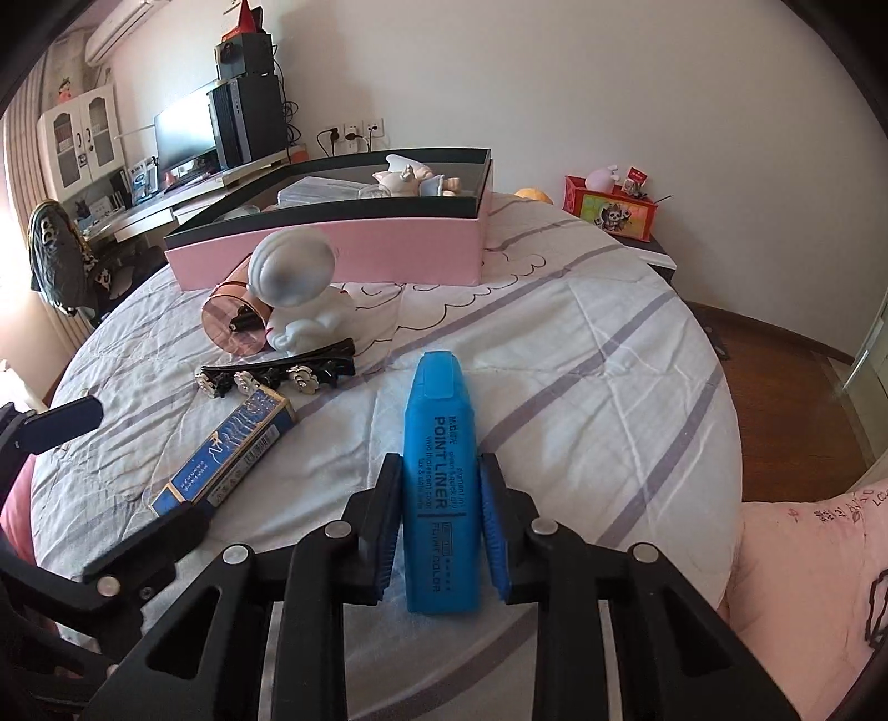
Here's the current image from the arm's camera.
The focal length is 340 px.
In the real world, how wide is the big blue highlighter located at <440, 471>?
I'd put it at 2.4 cm.
Compute the norm of the vector from the big blue highlighter located at <440, 471> to the red box located at <610, 208>.
~125.4 cm
How far away from the viewer does the red box located at <610, 208> sit?
Depth: 99.3 cm.
